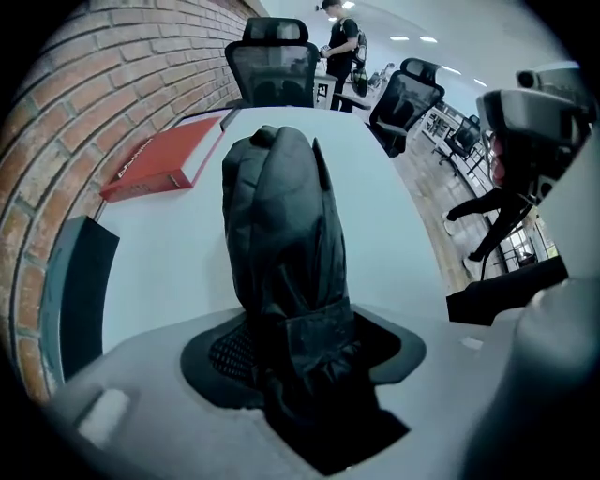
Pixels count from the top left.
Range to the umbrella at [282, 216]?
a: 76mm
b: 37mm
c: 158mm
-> a
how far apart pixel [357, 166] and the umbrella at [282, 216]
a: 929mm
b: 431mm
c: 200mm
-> c
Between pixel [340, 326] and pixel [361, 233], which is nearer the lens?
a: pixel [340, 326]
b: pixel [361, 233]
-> a
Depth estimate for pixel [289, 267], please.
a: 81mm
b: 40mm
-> a
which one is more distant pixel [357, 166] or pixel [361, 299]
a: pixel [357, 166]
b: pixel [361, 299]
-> a
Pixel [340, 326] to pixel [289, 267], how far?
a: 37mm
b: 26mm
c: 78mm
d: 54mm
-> d
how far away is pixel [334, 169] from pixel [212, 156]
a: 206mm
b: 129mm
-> a
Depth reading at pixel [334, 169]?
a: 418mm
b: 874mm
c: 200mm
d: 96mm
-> c
